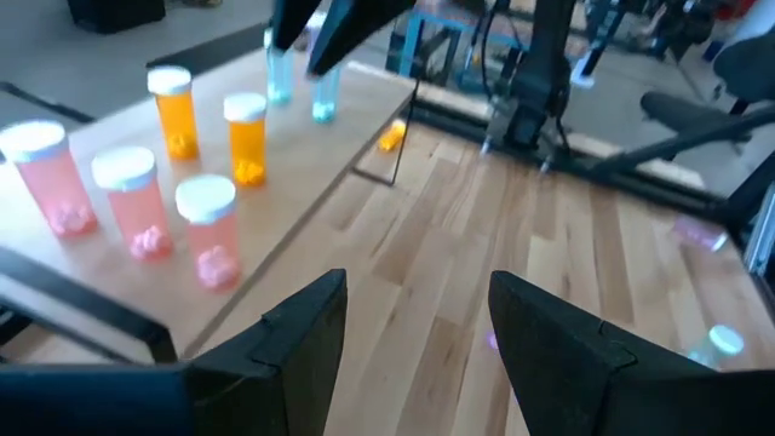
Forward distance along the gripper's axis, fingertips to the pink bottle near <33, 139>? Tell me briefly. 0.096 metres.
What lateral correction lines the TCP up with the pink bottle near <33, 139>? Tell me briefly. Best guess: 0.187 metres left.
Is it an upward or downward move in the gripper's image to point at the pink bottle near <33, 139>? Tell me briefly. Up, as the camera sees it.
